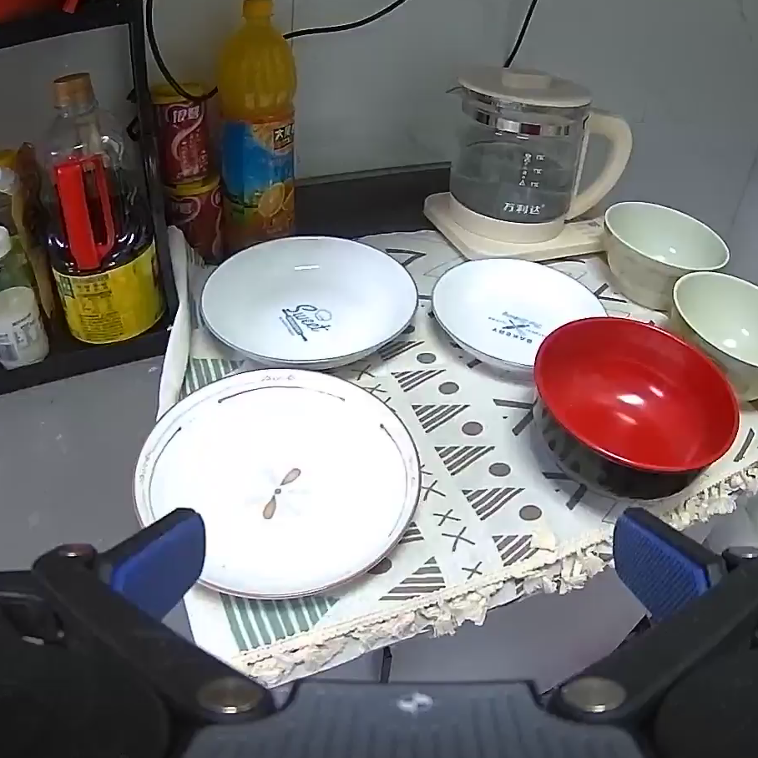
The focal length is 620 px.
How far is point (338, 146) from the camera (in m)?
0.703
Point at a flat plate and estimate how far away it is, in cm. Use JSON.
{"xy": [276, 481], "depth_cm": 42.7}
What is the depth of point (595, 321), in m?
0.483
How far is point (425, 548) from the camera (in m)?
0.398
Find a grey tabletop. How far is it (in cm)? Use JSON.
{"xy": [1, 477], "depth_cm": 40.8}
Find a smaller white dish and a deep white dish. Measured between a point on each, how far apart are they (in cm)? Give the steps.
Smaller white dish: at (506, 314), depth: about 60.1 cm
Deep white dish: at (307, 301), depth: about 59.3 cm
Difference in the image plane: about 19.3 cm
Depth difference = 60.1 - 59.3 = 0.8 cm
Distance = sqrt(difference in the image plane^2 + depth difference^2) = sqrt(19.3^2 + 0.8^2) = 19.3 cm
